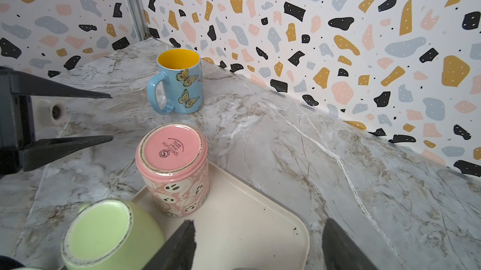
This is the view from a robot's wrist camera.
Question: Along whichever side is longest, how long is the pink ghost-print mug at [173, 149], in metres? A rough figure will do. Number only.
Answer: 0.13

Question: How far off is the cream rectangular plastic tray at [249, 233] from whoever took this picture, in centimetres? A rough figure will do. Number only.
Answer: 30

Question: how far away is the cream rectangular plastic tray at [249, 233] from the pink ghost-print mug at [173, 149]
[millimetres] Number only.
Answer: 169

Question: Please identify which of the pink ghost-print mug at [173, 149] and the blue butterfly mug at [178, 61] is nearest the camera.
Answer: pink ghost-print mug

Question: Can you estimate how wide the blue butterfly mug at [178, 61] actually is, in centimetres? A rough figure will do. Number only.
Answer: 10

